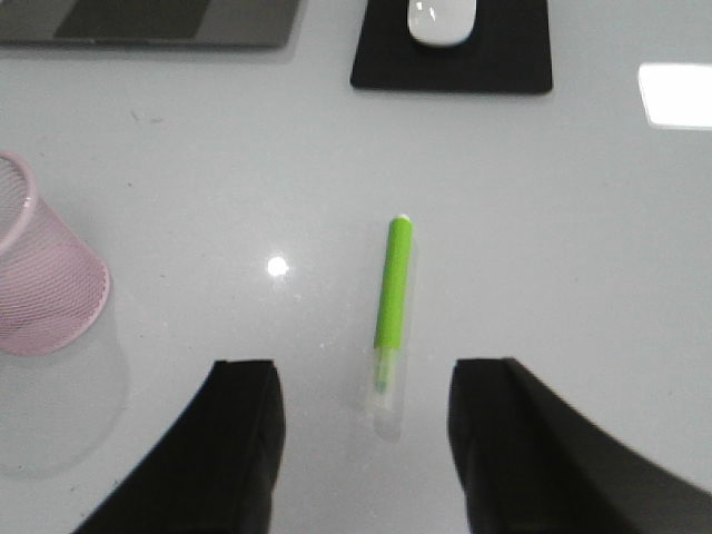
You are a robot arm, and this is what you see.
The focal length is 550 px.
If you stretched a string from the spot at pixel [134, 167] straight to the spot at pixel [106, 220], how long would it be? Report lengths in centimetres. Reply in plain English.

The actual distance between the spot at pixel [134, 167] and the spot at pixel [106, 220] is close to 5.0 centimetres.

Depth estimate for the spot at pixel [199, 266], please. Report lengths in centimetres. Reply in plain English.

The spot at pixel [199, 266] is at a depth of 37.1 centimetres.

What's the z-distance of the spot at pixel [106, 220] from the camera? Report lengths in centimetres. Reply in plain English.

The spot at pixel [106, 220] appears at a camera distance of 39.7 centimetres.

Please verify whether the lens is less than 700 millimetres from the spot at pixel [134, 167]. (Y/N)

Y

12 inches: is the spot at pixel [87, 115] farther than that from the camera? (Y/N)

Y

